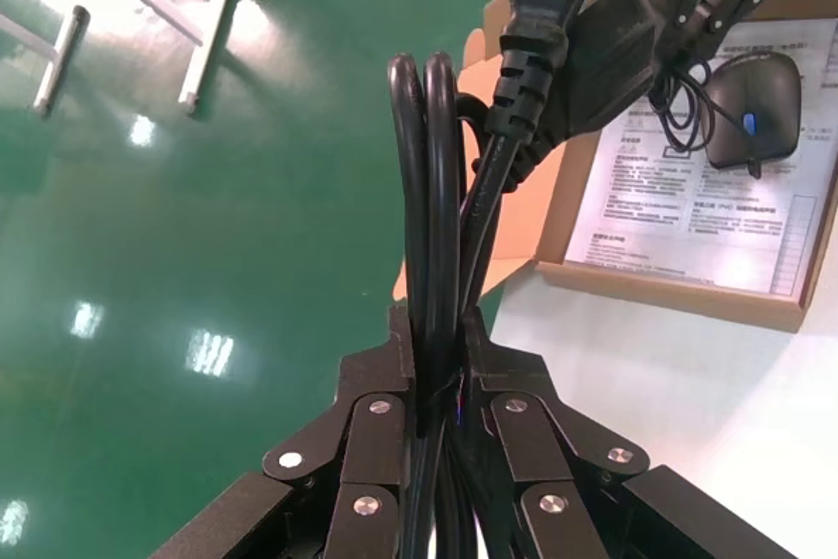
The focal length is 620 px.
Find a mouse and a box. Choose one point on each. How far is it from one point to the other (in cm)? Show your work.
Mouse: at (754, 86), depth ≈ 41.9 cm
Box: at (542, 206), depth ≈ 45.8 cm
Gap across the image ≈ 15.7 cm
Depth gap = 45.8 - 41.9 = 3.9 cm
Total distance = sqrt(gap across the image^2 + depth gap^2) = sqrt(15.7^2 + 3.9^2) = 16.2 cm
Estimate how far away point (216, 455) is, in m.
0.638
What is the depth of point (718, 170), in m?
0.442
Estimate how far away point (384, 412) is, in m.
0.118
